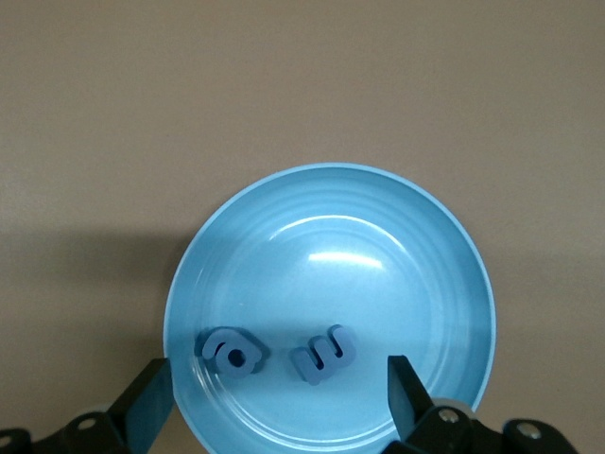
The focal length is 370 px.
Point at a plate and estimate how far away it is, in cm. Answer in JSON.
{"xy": [397, 284], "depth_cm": 23.7}
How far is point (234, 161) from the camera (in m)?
0.234
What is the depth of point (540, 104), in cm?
25.9
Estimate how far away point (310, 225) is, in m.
0.232
